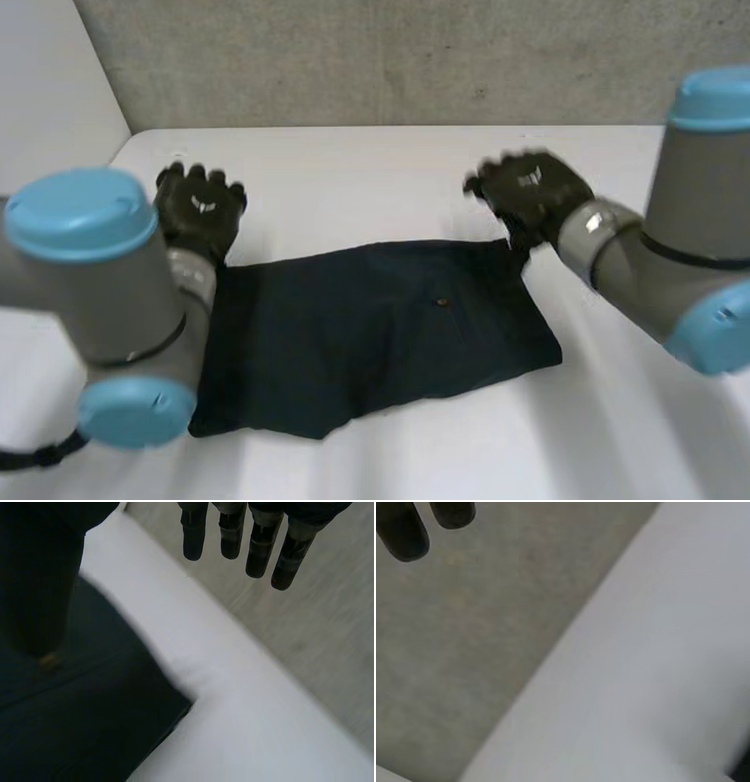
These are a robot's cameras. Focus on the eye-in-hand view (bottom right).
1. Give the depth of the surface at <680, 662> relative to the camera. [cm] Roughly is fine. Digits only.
41
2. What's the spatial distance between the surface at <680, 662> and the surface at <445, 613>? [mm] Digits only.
364
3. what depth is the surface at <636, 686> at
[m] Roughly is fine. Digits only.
0.45
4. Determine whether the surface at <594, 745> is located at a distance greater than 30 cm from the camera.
yes
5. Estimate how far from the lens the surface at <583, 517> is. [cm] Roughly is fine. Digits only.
66
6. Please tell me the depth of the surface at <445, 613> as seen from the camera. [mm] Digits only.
664
